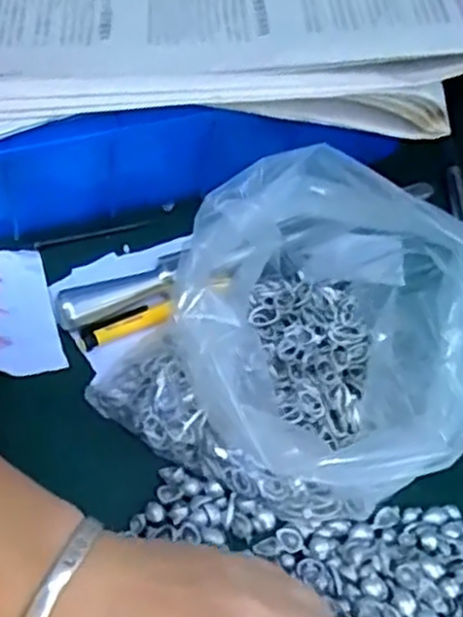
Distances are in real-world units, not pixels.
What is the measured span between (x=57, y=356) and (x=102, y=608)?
158 mm

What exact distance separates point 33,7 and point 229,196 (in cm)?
13.5

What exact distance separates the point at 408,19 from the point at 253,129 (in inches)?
3.75

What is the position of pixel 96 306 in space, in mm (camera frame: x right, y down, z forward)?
(-70, -1, 387)

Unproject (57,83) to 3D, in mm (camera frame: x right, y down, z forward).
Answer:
(-79, -102, 339)

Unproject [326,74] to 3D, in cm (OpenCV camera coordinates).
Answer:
(4.2, -10.6, 35.0)

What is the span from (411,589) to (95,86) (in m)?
0.263

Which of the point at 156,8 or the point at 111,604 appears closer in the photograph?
the point at 111,604

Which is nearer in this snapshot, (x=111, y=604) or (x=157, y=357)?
(x=111, y=604)

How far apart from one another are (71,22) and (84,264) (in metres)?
0.126

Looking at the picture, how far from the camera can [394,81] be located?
0.357 m

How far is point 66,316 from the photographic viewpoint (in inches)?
14.94

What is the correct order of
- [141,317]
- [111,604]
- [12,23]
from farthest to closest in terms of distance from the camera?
[141,317] > [12,23] > [111,604]

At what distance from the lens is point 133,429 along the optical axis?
365 mm

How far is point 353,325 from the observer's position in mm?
386

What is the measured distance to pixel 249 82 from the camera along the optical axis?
348mm

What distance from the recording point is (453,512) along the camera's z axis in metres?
0.375

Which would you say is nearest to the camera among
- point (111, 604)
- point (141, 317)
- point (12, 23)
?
point (111, 604)

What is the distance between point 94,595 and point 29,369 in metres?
0.149

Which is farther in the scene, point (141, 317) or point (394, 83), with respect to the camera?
point (141, 317)

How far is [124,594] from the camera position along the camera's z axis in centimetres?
25.8

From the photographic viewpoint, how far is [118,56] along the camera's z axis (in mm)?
350

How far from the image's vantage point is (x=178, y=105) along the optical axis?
35.0 centimetres
